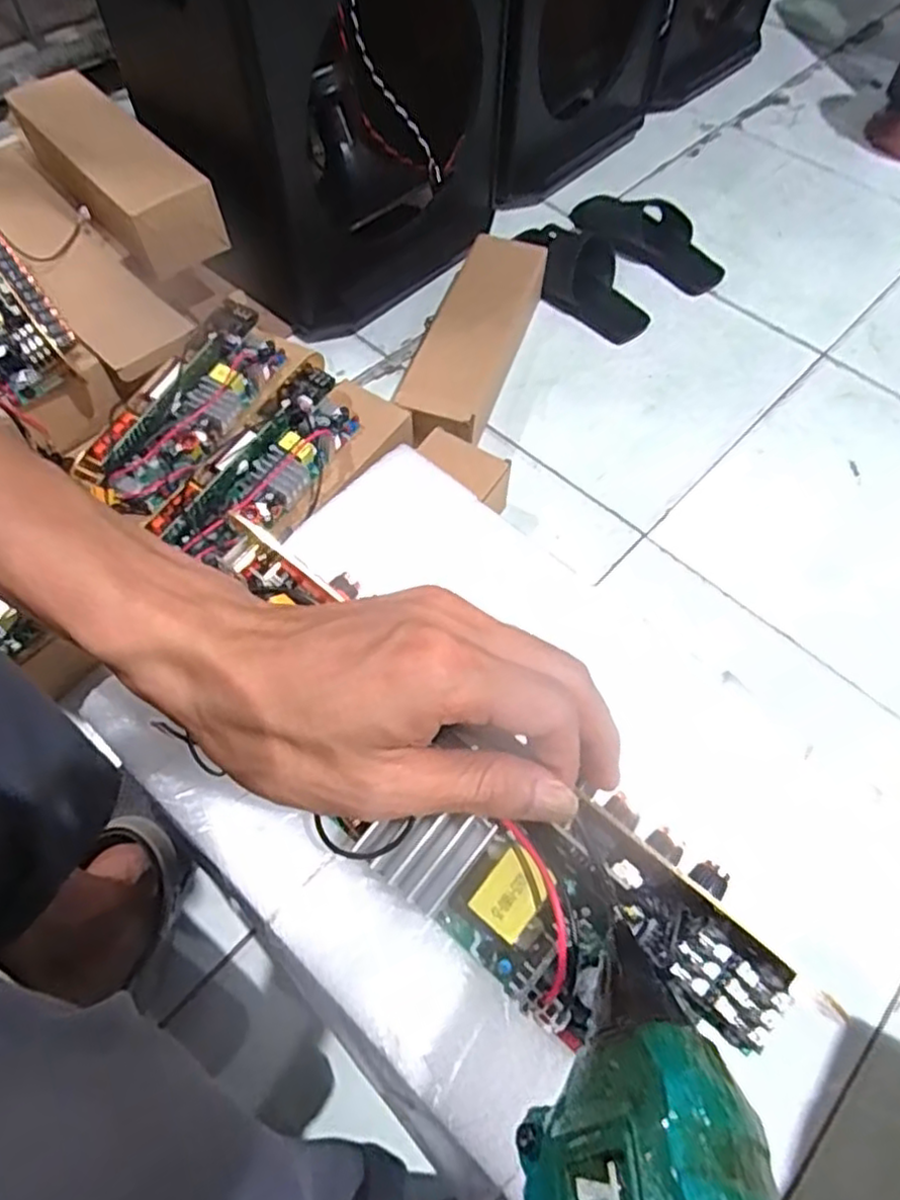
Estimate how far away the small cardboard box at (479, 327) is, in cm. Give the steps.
Edge pixels: (519, 242), (418, 443)
Real span: about 27.4 cm
Span in pixels = sqrt((519 - 418)^2 + (443 - 242)^2) = 225 px
Focal length: about 690 px
Distance from the camera = focal length * real span / span in pixels = 690 * 27.4 / 225 = 84.0 cm
